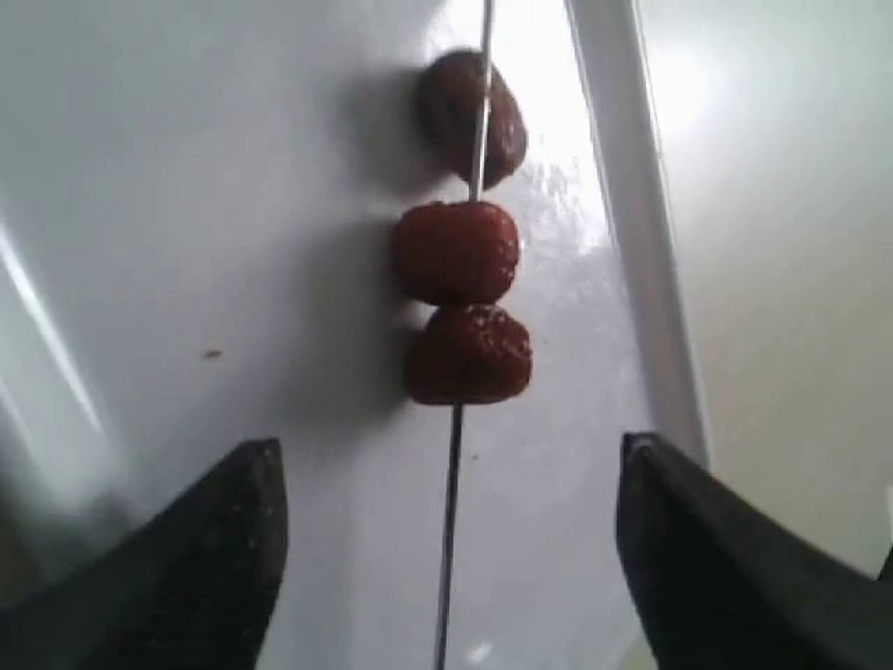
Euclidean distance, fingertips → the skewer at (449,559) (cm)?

6.7 cm, roughly.

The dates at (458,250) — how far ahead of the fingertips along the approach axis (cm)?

4.1 cm or so.

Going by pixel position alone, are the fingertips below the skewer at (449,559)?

Nope.

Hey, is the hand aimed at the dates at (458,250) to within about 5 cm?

Yep.

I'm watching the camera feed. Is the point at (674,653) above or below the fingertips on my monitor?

The point at (674,653) appears below the fingertips in the picture.

